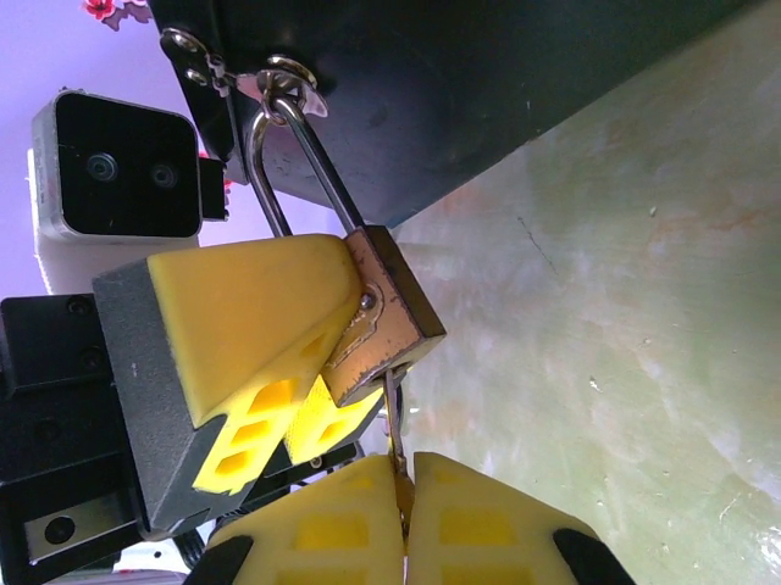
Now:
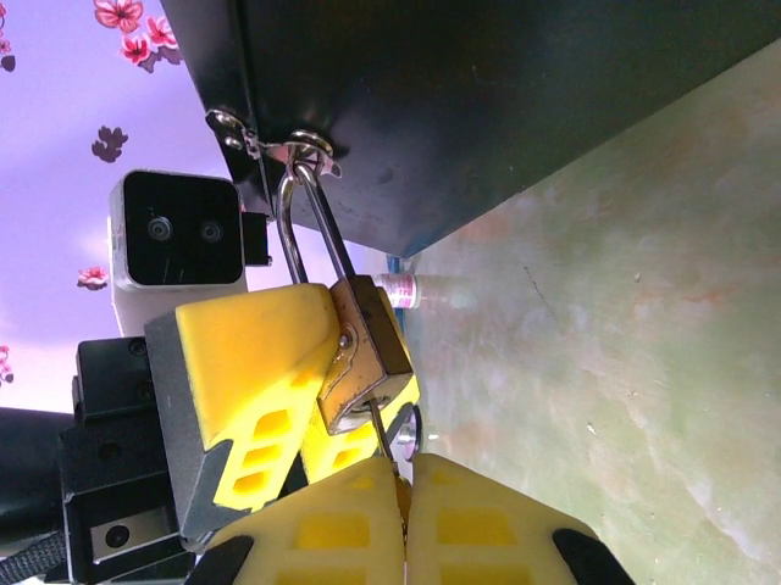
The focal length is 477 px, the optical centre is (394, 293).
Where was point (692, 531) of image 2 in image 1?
[714, 488]
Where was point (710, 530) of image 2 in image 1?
[737, 485]
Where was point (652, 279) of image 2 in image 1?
[670, 211]
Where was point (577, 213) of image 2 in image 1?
[581, 151]
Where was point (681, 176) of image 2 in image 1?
[710, 88]
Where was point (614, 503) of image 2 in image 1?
[619, 463]
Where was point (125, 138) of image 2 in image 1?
hidden
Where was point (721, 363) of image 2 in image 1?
[756, 296]
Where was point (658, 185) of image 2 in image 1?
[680, 104]
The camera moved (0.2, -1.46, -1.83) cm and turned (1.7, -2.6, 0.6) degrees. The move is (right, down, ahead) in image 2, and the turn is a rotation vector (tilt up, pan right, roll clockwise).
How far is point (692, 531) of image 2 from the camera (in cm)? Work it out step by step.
In image 1: (714, 488)
Lens distortion: small
Without the rotation = (714, 488) rotated by (-1.7, 2.6, -0.6) degrees = (753, 508)
Shift in x = 753 − 692 = 61 px
Pixels from centre = 753 − 394 = 359 px
Depth = (focal length × move right − pixels from centre × move ahead) / shift = (477 × 0.2 − 359 × (-1.83)) / 61 = (95.4 − (-656.97)) / 61 = 752.37 / 61 = 12.3 cm
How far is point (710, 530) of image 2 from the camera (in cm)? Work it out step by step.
In image 1: (737, 485)
Lens distortion: small
Without the rotation = (737, 485) rotated by (-1.7, 2.6, -0.6) degrees = (778, 505)
Shift in x = 778 − 710 = 68 px
Pixels from centre = 778 − 394 = 384 px
Depth = (focal length × move right − pixels from centre × move ahead) / shift = (477 × 0.2 − 384 × (-1.83)) / 68 = (95.4 − (-702.72)) / 68 = 798.12 / 68 = 11.7 cm
